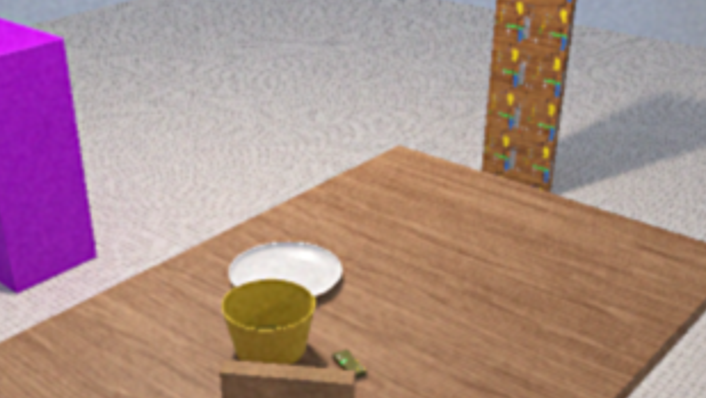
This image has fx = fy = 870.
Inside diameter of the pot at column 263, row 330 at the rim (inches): 5.0
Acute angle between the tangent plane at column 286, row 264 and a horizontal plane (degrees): 2
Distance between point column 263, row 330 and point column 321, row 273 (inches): 11.0
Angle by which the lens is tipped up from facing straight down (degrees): 63
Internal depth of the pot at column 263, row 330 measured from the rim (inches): 2.8
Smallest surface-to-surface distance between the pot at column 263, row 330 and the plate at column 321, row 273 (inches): 1.7
